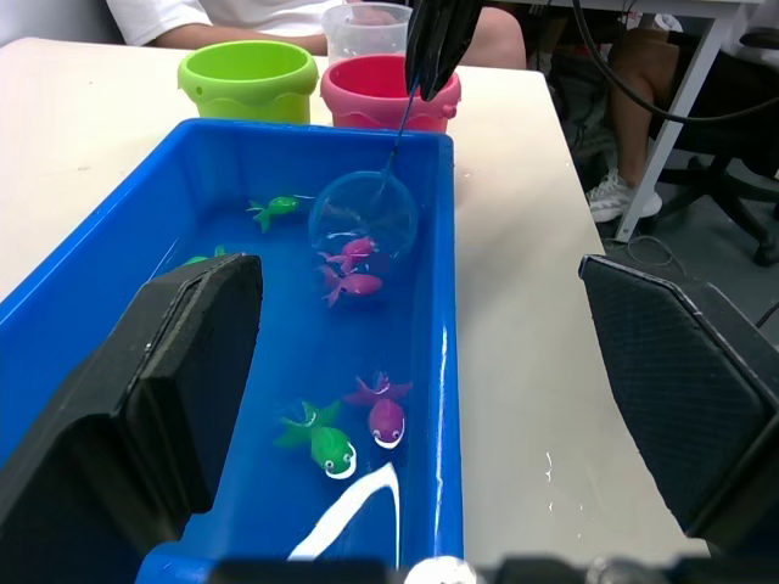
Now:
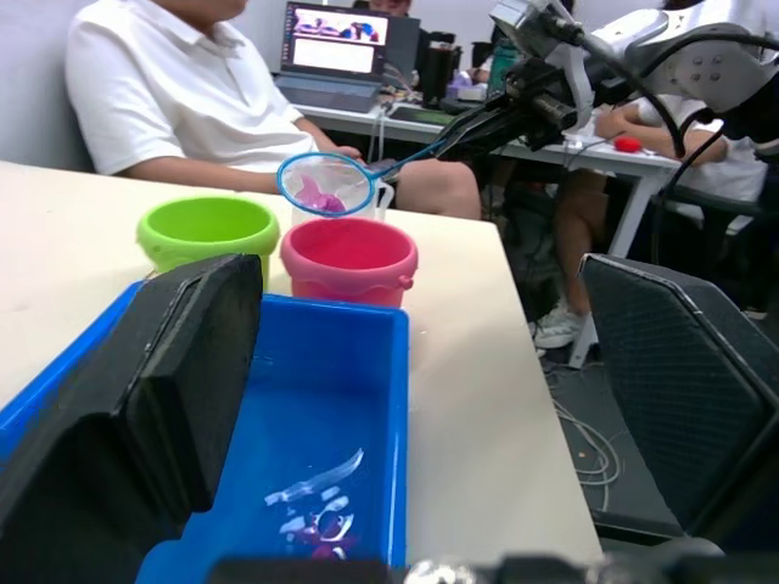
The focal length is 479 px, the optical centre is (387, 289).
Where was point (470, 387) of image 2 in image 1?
[515, 222]
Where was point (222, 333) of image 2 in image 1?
on the gripper
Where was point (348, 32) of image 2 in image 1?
out of view
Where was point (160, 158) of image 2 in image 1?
[186, 26]
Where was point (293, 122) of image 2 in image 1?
out of view
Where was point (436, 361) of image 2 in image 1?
[481, 200]
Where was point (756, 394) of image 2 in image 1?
on the gripper
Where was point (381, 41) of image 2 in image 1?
out of view
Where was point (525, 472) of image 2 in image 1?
[569, 292]
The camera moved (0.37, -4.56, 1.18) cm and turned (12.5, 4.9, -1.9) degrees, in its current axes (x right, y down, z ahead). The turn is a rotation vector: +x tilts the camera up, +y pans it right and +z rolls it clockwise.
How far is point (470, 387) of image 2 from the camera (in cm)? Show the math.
Match in image 1: (515, 222)
Lens distortion: small
Without the rotation = (515, 222) rotated by (-12.5, -4.9, 1.9) degrees = (472, 331)
Shift in y = 331 - 387 = -56 px
Pixels from centre = 331 - 289 = 42 px
Depth = (focal length · move down - pixels from centre · move ahead) / shift = (479 · (-4.56) - 42 · 1.18) / (-56) = (-2184.24 - 49.56) / (-56) = -2233.8 / (-56) = 39.9 cm
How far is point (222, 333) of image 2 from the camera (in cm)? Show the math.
Match in image 1: it moves with the camera, so can't triangulate
Estimated depth ≈ 7.4 cm
